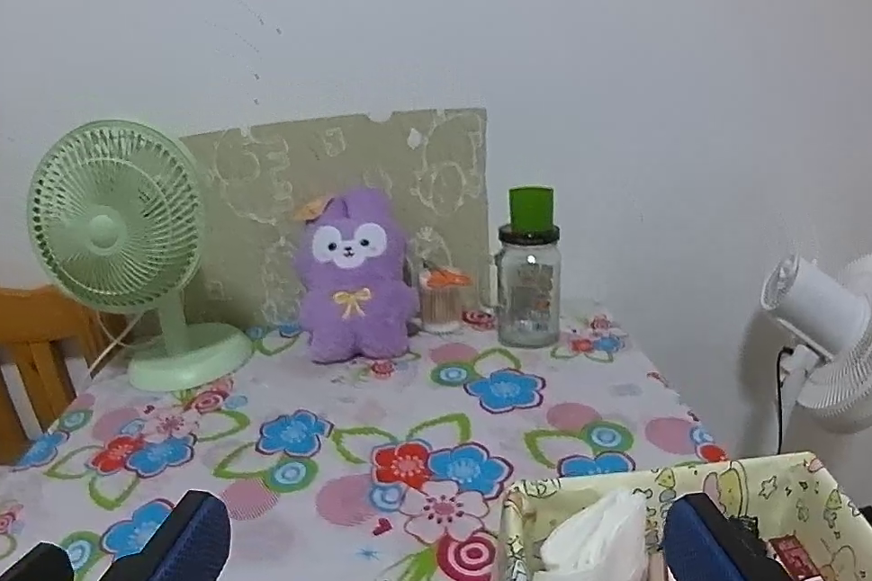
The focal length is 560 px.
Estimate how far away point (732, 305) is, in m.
0.82
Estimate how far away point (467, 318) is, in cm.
75.7
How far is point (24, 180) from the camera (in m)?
0.64
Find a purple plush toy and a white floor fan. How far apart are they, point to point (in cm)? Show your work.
Purple plush toy: pixel (357, 305), depth ≈ 63.6 cm
White floor fan: pixel (862, 329), depth ≈ 62.7 cm
Difference across the image ≈ 69.5 cm
Depth difference = 63.6 - 62.7 = 0.9 cm
Total distance = √(difference across the image² + depth difference²) = √(69.5² + 0.9²) = 69.5 cm
